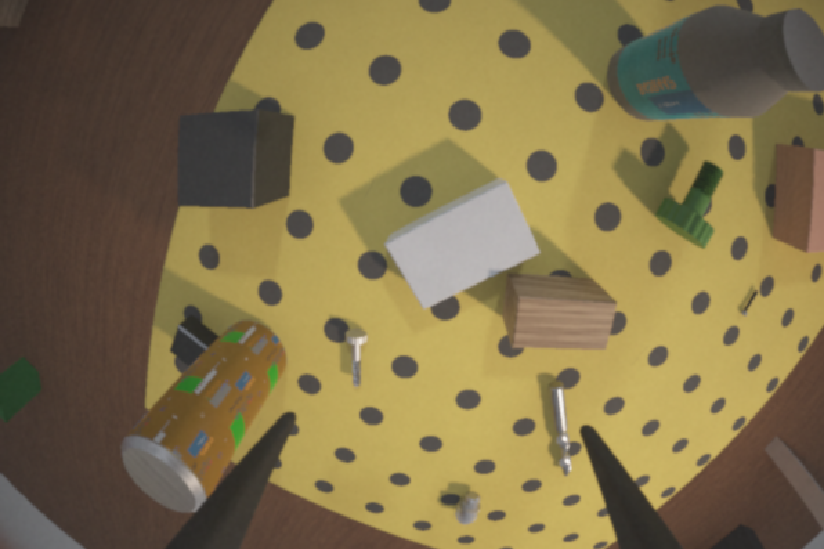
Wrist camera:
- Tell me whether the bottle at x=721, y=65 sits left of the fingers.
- no
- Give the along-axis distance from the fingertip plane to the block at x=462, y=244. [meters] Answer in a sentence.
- Only counting the approach direction, the block at x=462, y=244 is forward of the fingertip plane by 0.109 m.
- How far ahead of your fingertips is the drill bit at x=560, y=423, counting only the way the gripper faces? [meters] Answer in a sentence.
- In the gripper's forward direction, the gap from the tips to the drill bit at x=560, y=423 measures 0.134 m.
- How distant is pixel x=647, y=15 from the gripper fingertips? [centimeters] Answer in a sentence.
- The gap between the jaw tips and pixel x=647, y=15 is about 26.0 cm.
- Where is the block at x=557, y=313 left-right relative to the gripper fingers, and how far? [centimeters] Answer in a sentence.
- To be in line with the block at x=557, y=313, the fingertips should slide 6.2 cm to the right.
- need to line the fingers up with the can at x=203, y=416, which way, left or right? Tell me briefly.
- Measured against the claw, the can at x=203, y=416 lies left.
